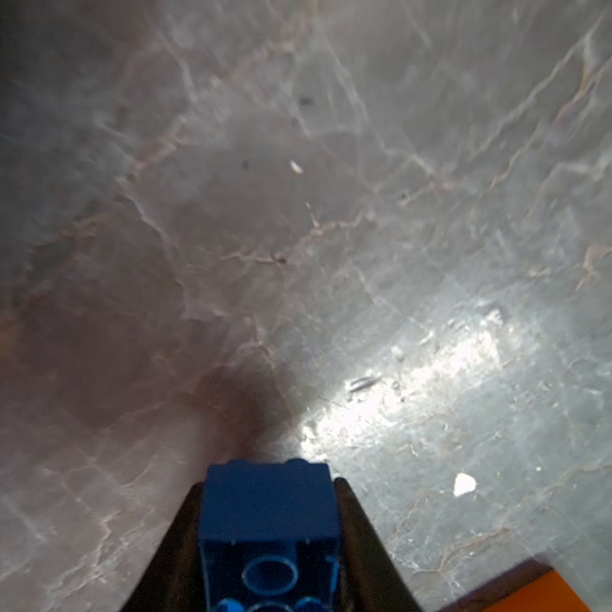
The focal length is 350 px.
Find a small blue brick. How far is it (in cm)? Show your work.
Pixel: (269, 536)
Edges: (197, 535), (341, 535)
Size in the image = 341 − 197 = 144 px
Real size ≈ 3.0 cm
Depth = focal length × real size / size in the image = 350 × 3.0 / 144 = 7.3 cm
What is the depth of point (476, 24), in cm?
9.7
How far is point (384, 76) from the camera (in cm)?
10.0
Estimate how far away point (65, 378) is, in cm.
11.6
